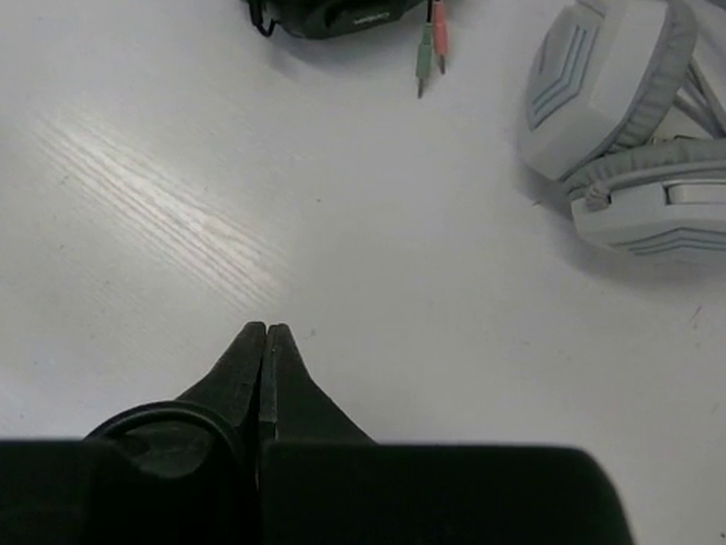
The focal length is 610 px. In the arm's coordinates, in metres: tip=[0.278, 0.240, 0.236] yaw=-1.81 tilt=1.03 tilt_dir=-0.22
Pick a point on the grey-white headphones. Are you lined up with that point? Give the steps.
Grey-white headphones: pixel (612, 66)
Going straight down, the gripper lands at: (297, 347)
Error right in the picture ~ 0.156 m
Error up in the picture ~ 0.133 m
Picture right, in the arm's axes = (cos(yaw), sin(yaw)) = (cos(-1.81), sin(-1.81)) = (-0.237, -0.972)
Picture up, in the arm's axes = (-sin(yaw), cos(yaw)) = (0.972, -0.237)
Move = error right * picture right + error up * picture up = 0.156 * (-0.237, -0.972) + 0.133 * (0.972, -0.237) = (0.092, -0.183) m
Goal = tip + move = (0.278, 0.240) + (0.092, -0.183) = (0.370, 0.057) m
Distance to move = sqrt(0.092**2 + (-0.183)**2) = 0.205 m
Lined up (within 0.02 m)? 0.205 >= 0.02, so no
